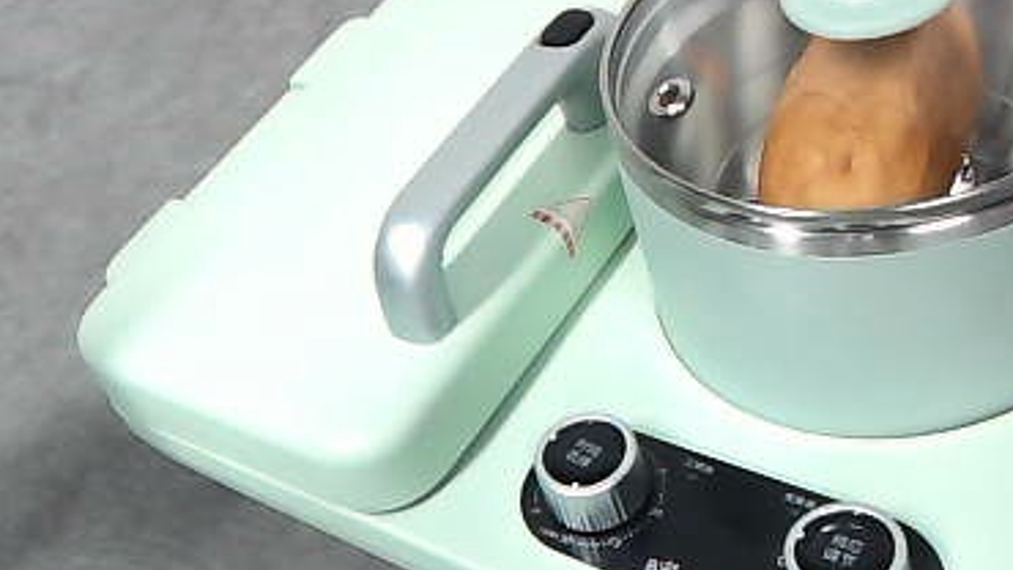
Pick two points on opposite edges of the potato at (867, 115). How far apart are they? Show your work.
True size: about 6.1 cm
Opposite edges: (768, 138), (982, 90)
Size in the image = sqrt((982 - 768)^2 + (138 - 90)^2) = 219 px
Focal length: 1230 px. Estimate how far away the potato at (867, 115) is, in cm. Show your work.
Depth = focal length * true size / size in the image = 1230 * 6.1 / 219 = 34.3 cm
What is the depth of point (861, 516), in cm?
34.3
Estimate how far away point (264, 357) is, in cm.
42.8
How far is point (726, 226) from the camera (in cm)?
33.3
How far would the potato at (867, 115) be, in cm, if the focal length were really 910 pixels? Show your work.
Depth = focal length * true size / size in the image = 910 * 6.1 / 219 = 25.3 cm
